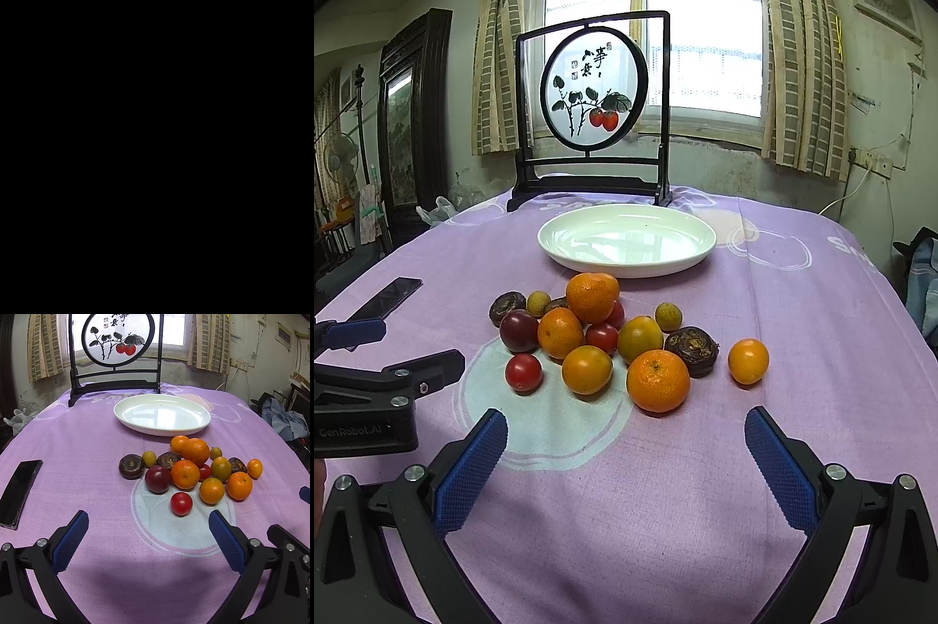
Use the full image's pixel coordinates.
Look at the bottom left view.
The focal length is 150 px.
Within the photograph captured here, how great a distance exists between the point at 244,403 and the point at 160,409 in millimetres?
484

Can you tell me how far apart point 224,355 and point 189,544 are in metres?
1.185

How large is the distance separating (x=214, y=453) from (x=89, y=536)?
25.7cm

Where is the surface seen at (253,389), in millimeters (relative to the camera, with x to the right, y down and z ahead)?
(967, -773, 1034)

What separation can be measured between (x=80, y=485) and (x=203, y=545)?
0.668ft

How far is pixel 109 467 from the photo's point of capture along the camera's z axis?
0.810 feet

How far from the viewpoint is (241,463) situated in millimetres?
243

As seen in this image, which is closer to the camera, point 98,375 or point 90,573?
point 90,573

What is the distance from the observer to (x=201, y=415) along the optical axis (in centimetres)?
38.3

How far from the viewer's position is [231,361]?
0.877m

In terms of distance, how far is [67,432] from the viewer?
0.319m

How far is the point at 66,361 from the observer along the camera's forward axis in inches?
31.00

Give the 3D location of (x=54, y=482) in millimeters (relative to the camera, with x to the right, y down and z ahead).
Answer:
(-176, 23, 212)

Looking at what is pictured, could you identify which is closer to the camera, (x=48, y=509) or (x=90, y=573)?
(x=90, y=573)

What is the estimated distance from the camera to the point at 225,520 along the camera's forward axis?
0.302 feet

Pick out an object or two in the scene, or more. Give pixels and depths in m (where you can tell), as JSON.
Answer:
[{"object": "empty white oval plate", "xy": [162, 432], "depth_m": 0.284}, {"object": "dark-framed decorative screen", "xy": [114, 383], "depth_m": 0.500}, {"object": "cherry tomato", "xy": [181, 504], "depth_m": 0.181}, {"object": "dark plum", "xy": [158, 478], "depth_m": 0.200}, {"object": "black phone", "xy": [18, 493]}]

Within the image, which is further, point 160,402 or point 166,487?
point 160,402

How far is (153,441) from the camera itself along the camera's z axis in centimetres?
30.6
